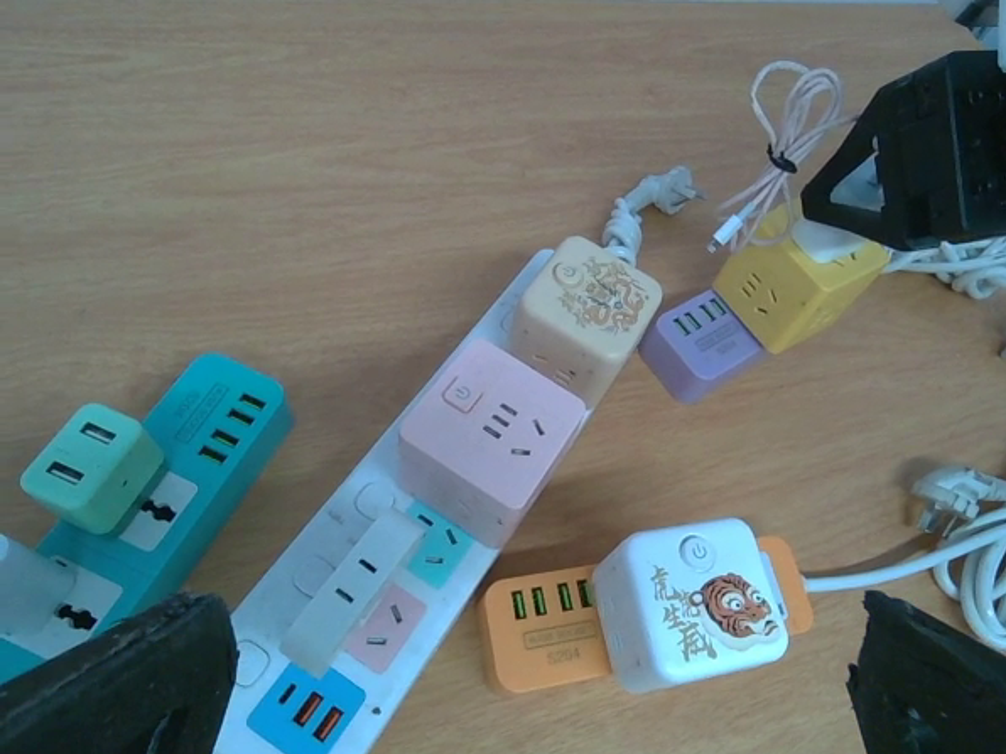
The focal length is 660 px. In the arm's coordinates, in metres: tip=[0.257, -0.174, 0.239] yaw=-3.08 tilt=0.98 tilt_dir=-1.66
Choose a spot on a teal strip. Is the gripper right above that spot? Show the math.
Teal strip: pixel (161, 481)
Spot straight below the gripper: (428, 725)
Gap right in the image ≈ -0.128 m
Gap up in the image ≈ 0.091 m
Image right, in the arm's axes = (cos(yaw), sin(yaw)) = (cos(-3.08), sin(-3.08)) = (-0.998, -0.062)
Image up, in the arm's axes = (-sin(yaw), cos(yaw)) = (0.062, -0.998)
Move = gap right · image right + gap up · image up = -0.128 · (-0.998, -0.062) + 0.091 · (0.062, -0.998) = (0.133, -0.083) m
New position = tip + move = (0.257, -0.174) + (0.133, -0.083) = (0.390, -0.257) m
Length of the move = √(0.133² + (-0.083)²) = 0.157 m
Lined up (within 0.02 m)? 0.157 ≥ 0.02, so no
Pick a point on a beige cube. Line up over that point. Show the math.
Beige cube: pixel (583, 309)
Spot straight below the gripper: (428, 725)
Gap right in the image ≈ 0.048 m
Gap up in the image ≈ 0.167 m
Image right, in the arm's axes = (cos(yaw), sin(yaw)) = (cos(-3.08), sin(-3.08)) = (-0.998, -0.062)
Image up, in the arm's axes = (-sin(yaw), cos(yaw)) = (0.062, -0.998)
Move = gap right · image right + gap up · image up = 0.048 · (-0.998, -0.062) + 0.167 · (0.062, -0.998) = (-0.038, -0.170) m
New position = tip + move = (0.257, -0.174) + (-0.038, -0.170) = (0.219, -0.344) m
Length of the move = √((-0.038)² + (-0.170)²) = 0.174 m
Lined up before the move (within 0.02 m)? 0.174 ≥ 0.02, so no
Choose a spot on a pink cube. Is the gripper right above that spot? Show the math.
Pink cube: pixel (497, 436)
Spot straight below the gripper: (428, 725)
Gap right in the image ≈ 0.012 m
Gap up in the image ≈ 0.100 m
Image right, in the arm's axes = (cos(yaw), sin(yaw)) = (cos(-3.08), sin(-3.08)) = (-0.998, -0.062)
Image up, in the arm's axes = (-sin(yaw), cos(yaw)) = (0.062, -0.998)
Move = gap right · image right + gap up · image up = 0.012 · (-0.998, -0.062) + 0.100 · (0.062, -0.998) = (-0.006, -0.101) m
New position = tip + move = (0.257, -0.174) + (-0.006, -0.101) = (0.251, -0.275) m
Length of the move = √((-0.006)² + (-0.101)²) = 0.101 m
Lined up (within 0.02 m)? 0.101 ≥ 0.02, so no
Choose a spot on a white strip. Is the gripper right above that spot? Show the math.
White strip: pixel (362, 584)
Spot straight below the gripper: (428, 725)
Gap right in the image ≈ -0.033 m
Gap up in the image ≈ 0.039 m
Image right, in the arm's axes = (cos(yaw), sin(yaw)) = (cos(-3.08), sin(-3.08)) = (-0.998, -0.062)
Image up, in the arm's axes = (-sin(yaw), cos(yaw)) = (0.062, -0.998)
Move = gap right · image right + gap up · image up = -0.033 · (-0.998, -0.062) + 0.039 · (0.062, -0.998) = (0.035, -0.037) m
New position = tip + move = (0.257, -0.174) + (0.035, -0.037) = (0.292, -0.211) m
Length of the move = √(0.035² + (-0.037)²) = 0.051 m
Lined up (within 0.02 m)? 0.051 ≥ 0.02, so no
